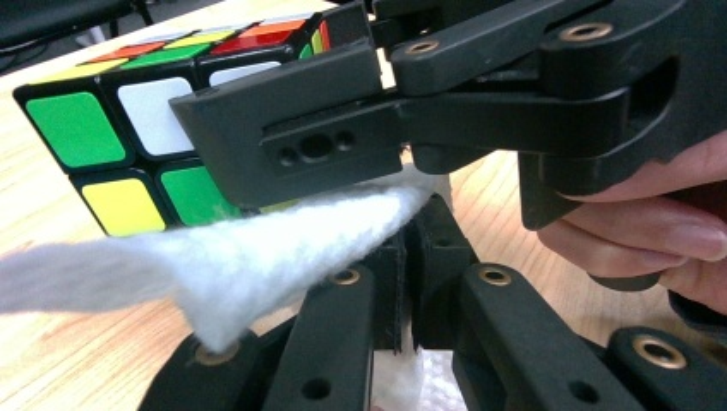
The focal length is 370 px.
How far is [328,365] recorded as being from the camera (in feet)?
0.197

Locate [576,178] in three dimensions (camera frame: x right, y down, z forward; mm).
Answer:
(25, -3, 44)

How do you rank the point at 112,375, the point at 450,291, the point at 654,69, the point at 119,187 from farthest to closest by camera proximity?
the point at 112,375
the point at 450,291
the point at 119,187
the point at 654,69

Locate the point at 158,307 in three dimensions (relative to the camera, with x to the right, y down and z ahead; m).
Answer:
(-0.096, 0.048, 0.173)

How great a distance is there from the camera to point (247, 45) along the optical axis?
0.060m

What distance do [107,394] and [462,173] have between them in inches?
8.67

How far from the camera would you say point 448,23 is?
9.5 centimetres

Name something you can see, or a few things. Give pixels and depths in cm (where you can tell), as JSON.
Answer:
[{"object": "cube", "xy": [105, 129], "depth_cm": 6.3}, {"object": "white wipe", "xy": [283, 249]}]

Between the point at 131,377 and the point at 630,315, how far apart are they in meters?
0.230

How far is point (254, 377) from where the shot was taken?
64 mm

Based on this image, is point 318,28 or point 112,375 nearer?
point 318,28

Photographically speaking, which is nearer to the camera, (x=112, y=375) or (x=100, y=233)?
(x=112, y=375)

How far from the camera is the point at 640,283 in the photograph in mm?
110

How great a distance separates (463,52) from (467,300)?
53 mm

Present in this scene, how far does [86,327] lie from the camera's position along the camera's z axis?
16.5cm

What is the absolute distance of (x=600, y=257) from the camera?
0.096m

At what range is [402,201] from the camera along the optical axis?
3.90 inches

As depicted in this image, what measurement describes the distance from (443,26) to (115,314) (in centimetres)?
18.2
